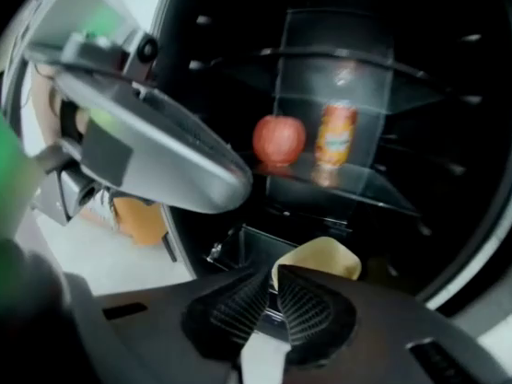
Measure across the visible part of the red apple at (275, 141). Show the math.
Actual size ≈ 7.5 cm
Edge pixels: (252, 141), (305, 141)
Size in the image = 305 - 252 = 53 px
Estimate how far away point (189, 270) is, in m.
0.231
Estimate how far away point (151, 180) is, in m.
0.048
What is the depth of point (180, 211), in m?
0.185
